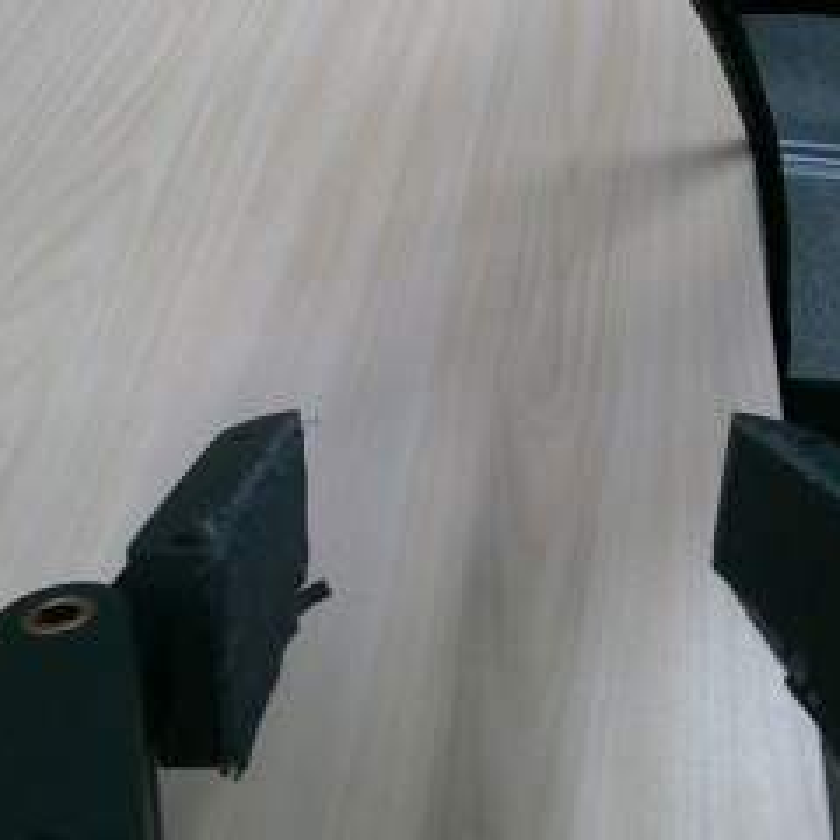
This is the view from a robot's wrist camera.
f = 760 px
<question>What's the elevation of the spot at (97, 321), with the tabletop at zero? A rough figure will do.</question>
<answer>0 inches</answer>
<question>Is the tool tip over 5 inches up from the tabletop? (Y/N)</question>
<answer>N</answer>
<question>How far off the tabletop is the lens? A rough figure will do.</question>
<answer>7 inches</answer>
